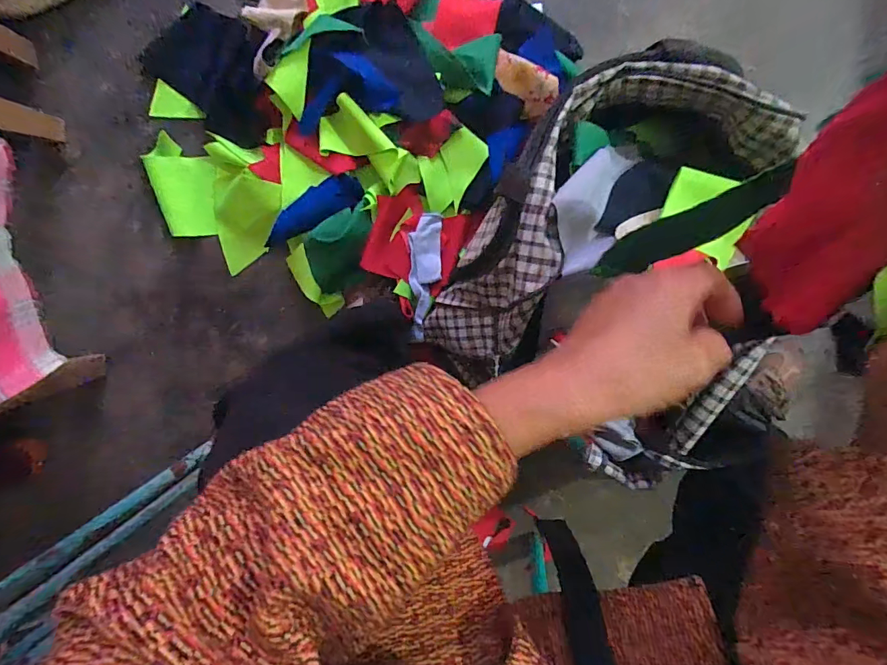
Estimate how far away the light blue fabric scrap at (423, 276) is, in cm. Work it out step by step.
Endpoints: (423, 213), (421, 340)
Physical span ≈ 17.9 cm
Apparent span = √((423 - 421)² + (340 - 213)²) = 127 px
Focal length ≈ 440 px
Depth = focal length · physical span / apparent span = 440 · 17.9 / 127 = 62.0 cm
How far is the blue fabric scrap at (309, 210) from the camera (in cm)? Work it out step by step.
Endpoints: (267, 241), (363, 189)
Physical span ≈ 15.5 cm
Apparent span = √((363 - 267)² + (241 - 189)²) = 109 px
Depth = focal length · physical span / apparent span = 440 · 15.5 / 109 = 62.6 cm
